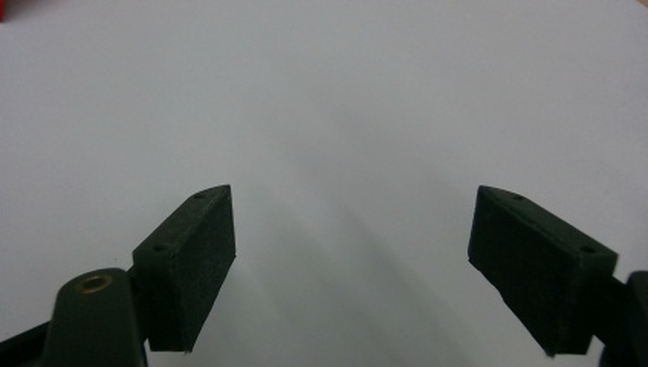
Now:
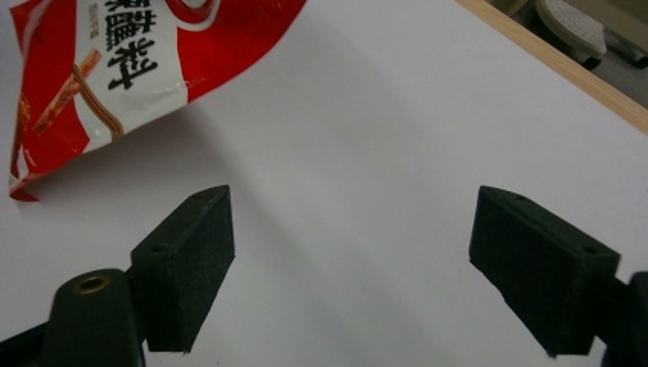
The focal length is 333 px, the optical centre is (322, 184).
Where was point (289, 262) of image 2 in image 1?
[275, 142]
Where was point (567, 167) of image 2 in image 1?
[604, 59]
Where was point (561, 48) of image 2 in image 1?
out of view
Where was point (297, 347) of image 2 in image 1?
[289, 244]
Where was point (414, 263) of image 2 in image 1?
[436, 150]
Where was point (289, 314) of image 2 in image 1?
[277, 204]
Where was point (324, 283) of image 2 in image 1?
[323, 169]
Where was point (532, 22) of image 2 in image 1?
out of view
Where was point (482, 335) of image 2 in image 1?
hidden
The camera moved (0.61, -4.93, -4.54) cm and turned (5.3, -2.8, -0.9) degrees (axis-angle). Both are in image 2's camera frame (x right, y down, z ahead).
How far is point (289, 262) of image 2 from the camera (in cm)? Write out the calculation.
Same point in image 1: (275, 142)
Lens distortion: small
Corrected for the turn = (275, 142) rotated by (-5.3, 2.8, 0.9) degrees = (292, 173)
Disparity in y = 173 - 262 = -89 px
Pixels from centre = 173 - 184 = -11 px
Depth = (focal length * move down - pixels from centre * move ahead) / disparity = (333 * (-4.93) - (-11) * (-4.54)) / (-89) = (-1641.69 - 49.94) / (-89) = -1691.63 / (-89) = 19.0 cm
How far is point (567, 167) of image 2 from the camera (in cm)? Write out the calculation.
Same point in image 1: (604, 59)
Lens distortion: small
Corrected for the turn = (604, 59) rotated by (-5.3, 2.8, 0.9) degrees = (626, 93)
Disparity in y = 93 - 167 = -74 px
Pixels from centre = 93 - 184 = -91 px
Depth = (focal length * move down - pixels from centre * move ahead) / disparity = (333 * (-4.93) - (-91) * (-4.54)) / (-74) = (-1641.69 - 413.14) / (-74) = -2054.83 / (-74) = 27.8 cm
